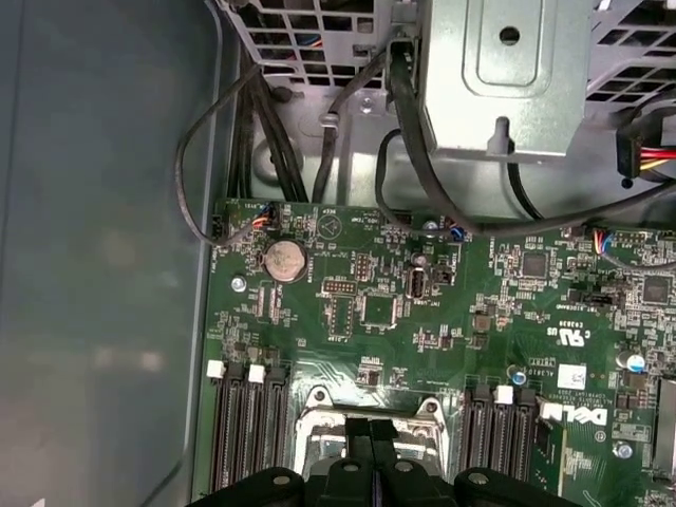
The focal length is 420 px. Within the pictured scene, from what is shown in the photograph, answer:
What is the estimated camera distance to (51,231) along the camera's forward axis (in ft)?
0.361

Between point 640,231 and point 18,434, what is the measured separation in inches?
10.00

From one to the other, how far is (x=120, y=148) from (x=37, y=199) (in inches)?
1.56

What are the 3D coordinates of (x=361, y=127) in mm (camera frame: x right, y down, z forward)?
(14, -71, 224)

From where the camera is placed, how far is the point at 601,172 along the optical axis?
215 mm

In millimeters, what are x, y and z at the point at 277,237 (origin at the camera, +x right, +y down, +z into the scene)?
(-30, -12, 214)

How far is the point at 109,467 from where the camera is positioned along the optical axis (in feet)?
0.478

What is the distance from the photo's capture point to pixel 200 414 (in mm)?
214

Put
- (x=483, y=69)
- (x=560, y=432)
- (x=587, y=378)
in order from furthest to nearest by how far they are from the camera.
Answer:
(x=587, y=378), (x=560, y=432), (x=483, y=69)

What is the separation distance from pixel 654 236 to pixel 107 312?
24.0 centimetres

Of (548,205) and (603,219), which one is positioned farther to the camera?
(548,205)

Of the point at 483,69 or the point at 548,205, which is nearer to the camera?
the point at 483,69

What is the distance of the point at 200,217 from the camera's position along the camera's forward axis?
204 millimetres

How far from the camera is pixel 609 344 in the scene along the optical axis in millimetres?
201

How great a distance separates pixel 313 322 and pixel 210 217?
75 mm

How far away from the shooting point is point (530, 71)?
12.5 cm

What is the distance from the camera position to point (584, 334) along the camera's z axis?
20.2 centimetres

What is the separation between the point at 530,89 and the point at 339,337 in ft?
0.450

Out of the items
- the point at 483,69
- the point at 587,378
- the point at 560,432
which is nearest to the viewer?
the point at 483,69

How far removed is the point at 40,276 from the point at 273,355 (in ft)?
0.400

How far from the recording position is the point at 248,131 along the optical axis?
0.749 feet

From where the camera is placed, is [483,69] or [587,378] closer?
[483,69]

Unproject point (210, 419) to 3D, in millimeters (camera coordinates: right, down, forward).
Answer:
(-64, 82, 214)
